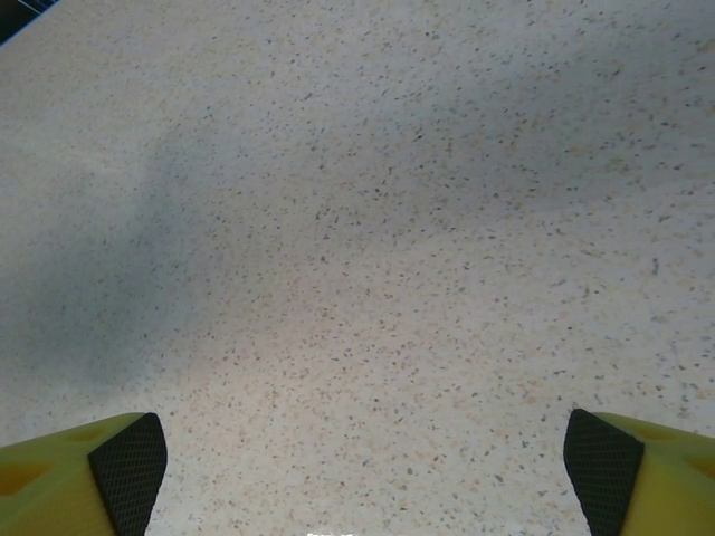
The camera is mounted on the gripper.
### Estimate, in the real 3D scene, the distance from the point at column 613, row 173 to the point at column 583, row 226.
0.031 m

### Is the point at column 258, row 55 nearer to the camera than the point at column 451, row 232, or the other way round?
the point at column 451, row 232

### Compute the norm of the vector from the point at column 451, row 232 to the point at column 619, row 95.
0.113 m

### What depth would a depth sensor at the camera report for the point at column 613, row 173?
0.225 m

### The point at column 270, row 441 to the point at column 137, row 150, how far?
0.310 m

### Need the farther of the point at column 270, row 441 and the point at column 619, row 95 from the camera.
the point at column 270, row 441

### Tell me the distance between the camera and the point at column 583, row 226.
0.228 m

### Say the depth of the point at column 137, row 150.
0.426 m

